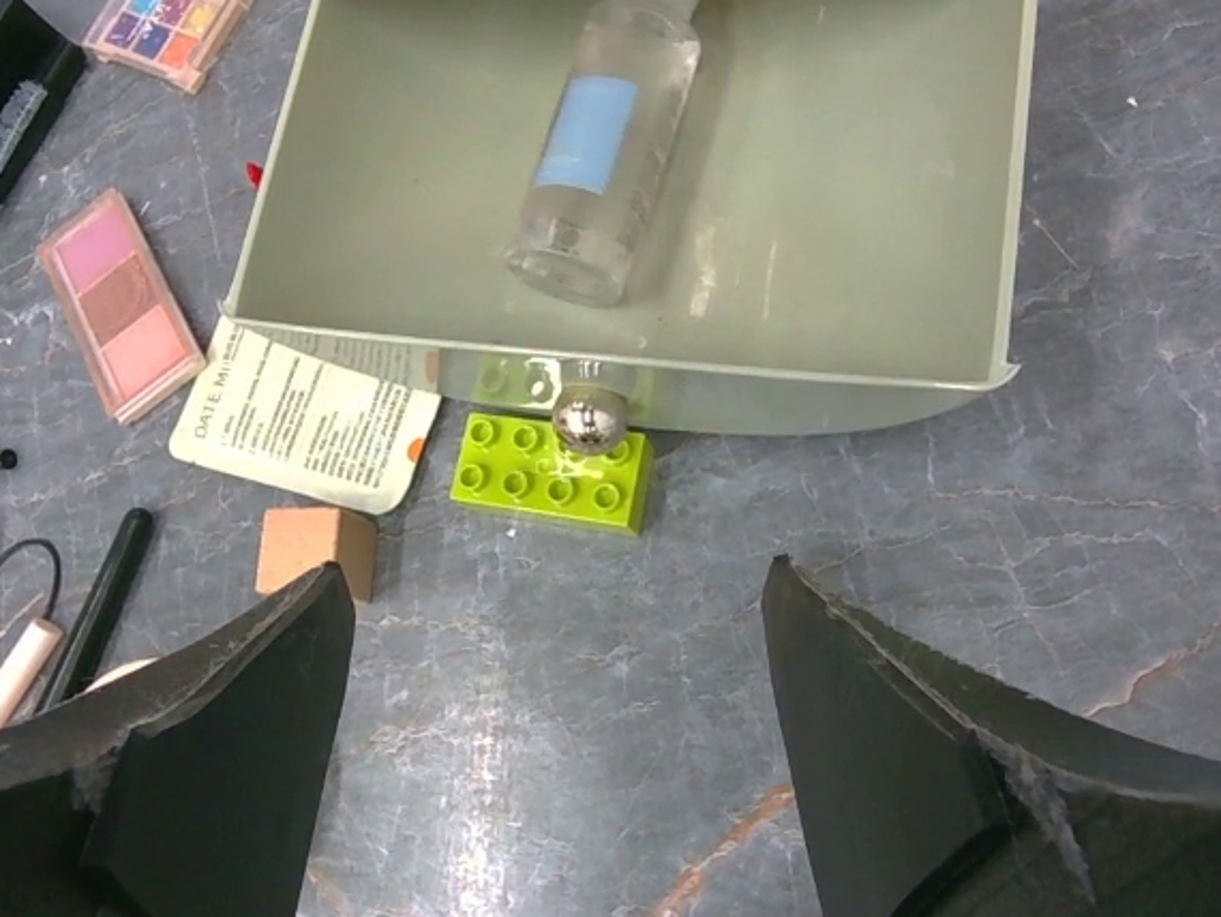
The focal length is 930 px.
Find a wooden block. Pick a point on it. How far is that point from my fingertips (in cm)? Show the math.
Where the fingertips would meet: pixel (555, 585), depth ≈ 15.0 cm
Wooden block: pixel (313, 536), depth ≈ 31.7 cm
Forward = object depth - fingertip depth = 31.7 - 15.0 = 16.7 cm
Right of the fingertips ≈ -8.4 cm
Down from the fingertips ≈ 0.2 cm
Total distance = √(forward² + right² + down²) = √(16.7² + (-8.4)² + 0.2²) = 18.7 cm
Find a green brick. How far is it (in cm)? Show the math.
Position in the image: (528, 478)
Edges: (461, 456), (647, 486)
Span in pixels = √((647 - 461)² + (486 - 456)²) = 188 px
Real span ≈ 6.6 cm
Distance = focal length · real span / span in pixels = 930 · 6.6 / 188 = 32.6 cm
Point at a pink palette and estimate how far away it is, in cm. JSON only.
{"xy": [144, 358], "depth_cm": 38.4}
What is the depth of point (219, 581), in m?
0.357
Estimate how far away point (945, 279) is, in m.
0.242
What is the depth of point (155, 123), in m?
0.430
